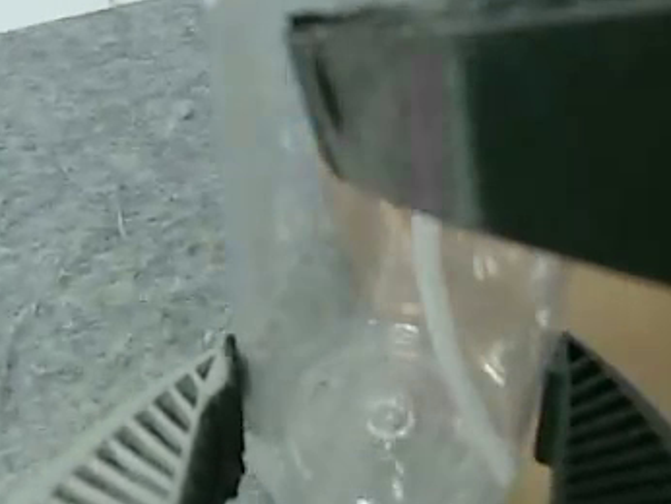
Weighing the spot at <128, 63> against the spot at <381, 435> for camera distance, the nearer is the spot at <381, 435>.
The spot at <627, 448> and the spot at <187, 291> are 8.0 inches apart.
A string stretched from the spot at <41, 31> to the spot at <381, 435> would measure 12.9 inches.
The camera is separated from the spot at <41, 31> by 15.5 inches.
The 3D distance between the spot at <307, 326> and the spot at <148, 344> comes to 6.1 inches.
